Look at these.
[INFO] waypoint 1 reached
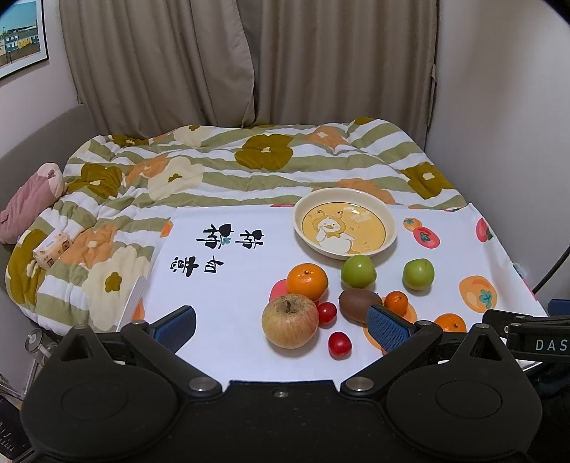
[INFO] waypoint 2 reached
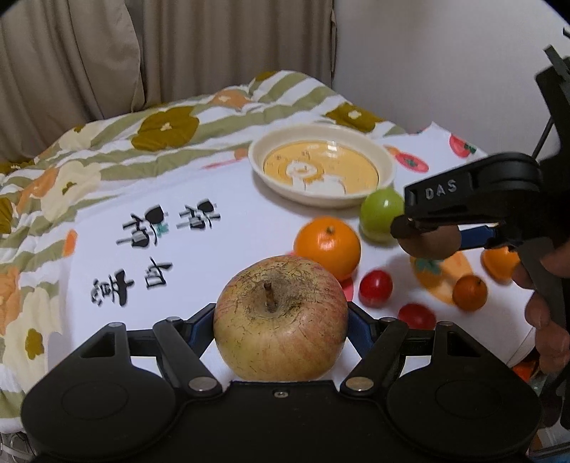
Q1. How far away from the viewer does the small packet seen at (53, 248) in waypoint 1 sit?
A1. 669 mm or so.

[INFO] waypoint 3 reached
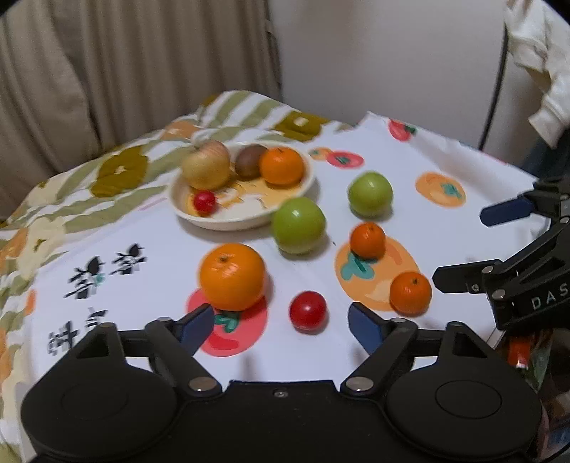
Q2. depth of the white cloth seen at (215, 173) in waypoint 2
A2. I'd say 361 mm.

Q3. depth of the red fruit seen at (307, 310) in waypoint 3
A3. About 201 mm.

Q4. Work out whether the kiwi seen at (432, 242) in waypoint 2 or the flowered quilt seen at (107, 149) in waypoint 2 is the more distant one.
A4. the flowered quilt

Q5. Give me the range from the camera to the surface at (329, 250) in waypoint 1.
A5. It's 419 mm away.

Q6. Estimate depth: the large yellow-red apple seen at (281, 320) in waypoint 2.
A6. The large yellow-red apple seen at (281, 320) in waypoint 2 sits about 109 mm away.

